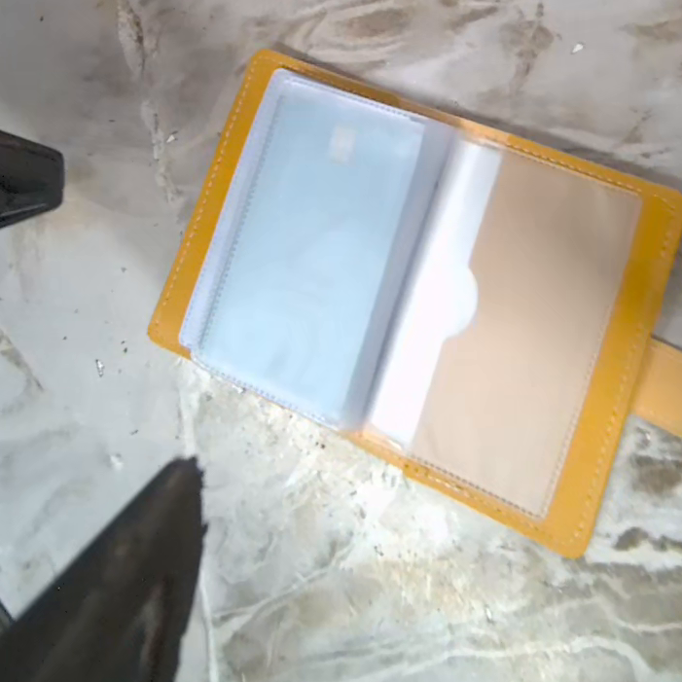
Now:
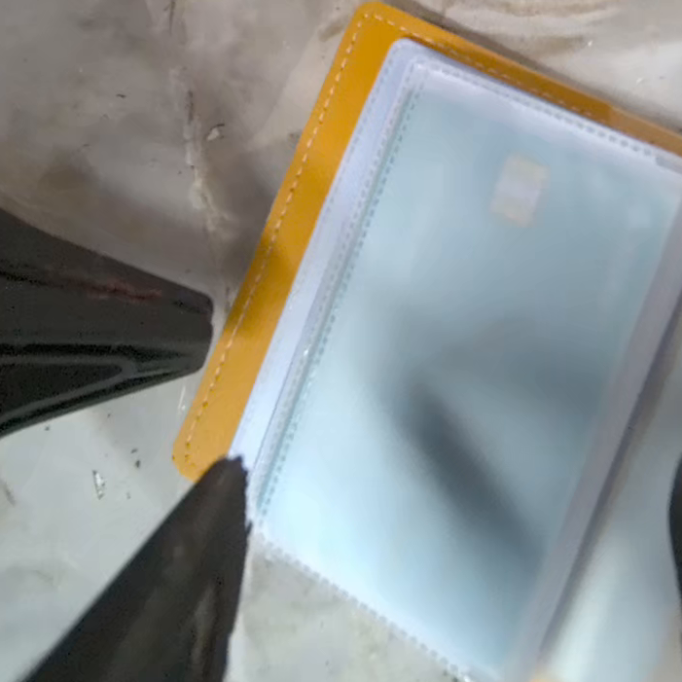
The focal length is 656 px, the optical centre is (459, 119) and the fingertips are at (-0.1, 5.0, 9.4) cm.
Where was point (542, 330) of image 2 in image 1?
[356, 220]
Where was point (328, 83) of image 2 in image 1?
[238, 98]
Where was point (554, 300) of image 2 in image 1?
[361, 203]
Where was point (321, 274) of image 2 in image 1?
[234, 208]
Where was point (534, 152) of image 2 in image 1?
[348, 121]
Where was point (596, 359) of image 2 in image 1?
[385, 232]
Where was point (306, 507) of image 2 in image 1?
[228, 341]
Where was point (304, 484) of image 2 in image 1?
[226, 328]
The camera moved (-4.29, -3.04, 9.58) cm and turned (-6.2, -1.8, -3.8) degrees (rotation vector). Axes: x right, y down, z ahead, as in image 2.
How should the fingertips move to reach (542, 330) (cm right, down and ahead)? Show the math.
Same point in image 1: (356, 220)
Lens distortion: small
With the camera's turn undone = (356, 220) rotated by (6.2, 1.8, 3.8) degrees = (374, 142)
Shift in y = 142 - 330 = -188 px
Pixels from centre = 142 - 119 = 23 px
Depth = (focal length · move down - pixels from centre · move ahead) / shift = (656 · (-3.04) - 23 · 9.58) / (-188) = (-1994.24 - 220.34) / (-188) = -2214.58 / (-188) = 11.8 cm
Right of the camera ≈ 1.5 cm
Down from the camera ≈ 3.6 cm
Offset = (right, down, depth) - fingertips = (1.5, 3.6, 11.8) - (-0.1, 5.0, 9.4) = (1.6, -1.4, 2.4) cm
Between the fingers? no
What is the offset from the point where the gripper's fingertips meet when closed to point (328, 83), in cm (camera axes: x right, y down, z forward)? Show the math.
Same point in image 1: (238, 98)
Lens distortion: small
With the camera's turn undone = (238, 98) rotated by (6.2, 1.8, 3.8) degrees = (263, 13)
Shift in y = 13 - 83 = -70 px
Pixels from centre = 13 - 119 = -106 px
Depth = (focal length · move down - pixels from centre · move ahead) / shift = (656 · (-3.04) - (-106) · 9.58) / (-70) = (-1994.24 - (-1015.48)) / (-70) = -978.76 / (-70) = 14.0 cm
Right of the camera = (x - centre x) · depth / focal length = (328 - 459) · 14.0 / 656 = -2.8 cm
Down from the camera = (y - centre y) · depth / focal length = (83 - 119) · 14.0 / 656 = -0.8 cm
Offset = (right, down, depth) - fingertips = (-2.8, -0.8, 14.0) - (-0.1, 5.0, 9.4) = (-2.7, -5.8, 4.6) cm
Between the fingers? no
